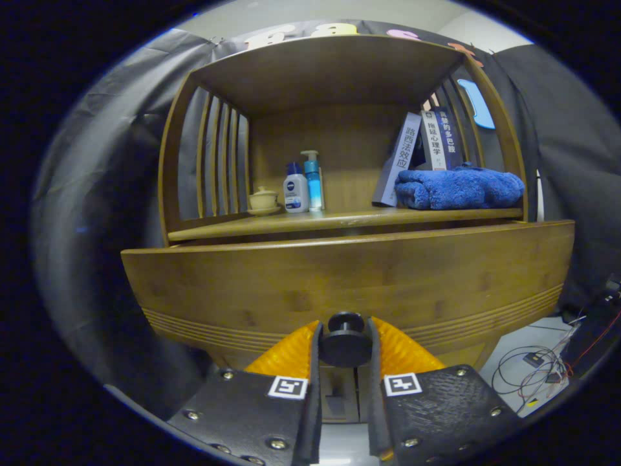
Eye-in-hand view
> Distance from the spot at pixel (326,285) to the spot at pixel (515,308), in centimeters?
Approx. 20.5 centimeters.
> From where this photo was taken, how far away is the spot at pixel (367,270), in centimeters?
Approx. 14.9 centimeters.
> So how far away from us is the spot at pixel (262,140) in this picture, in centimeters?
Approx. 58.0 centimeters.
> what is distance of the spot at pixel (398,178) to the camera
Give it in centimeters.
Approx. 36.2 centimeters.
